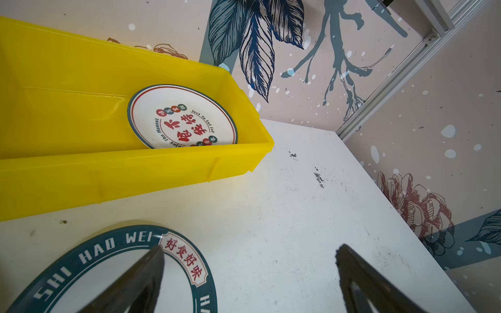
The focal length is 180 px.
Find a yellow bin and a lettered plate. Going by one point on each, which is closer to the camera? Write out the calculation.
Yellow bin: at (75, 159), depth ~ 16.4 cm
Lettered plate: at (176, 118), depth ~ 34.9 cm
Comparison: 16.4 < 34.9
Answer: yellow bin
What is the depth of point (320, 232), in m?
0.370
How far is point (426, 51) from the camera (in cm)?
55.3
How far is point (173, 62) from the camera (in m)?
0.359
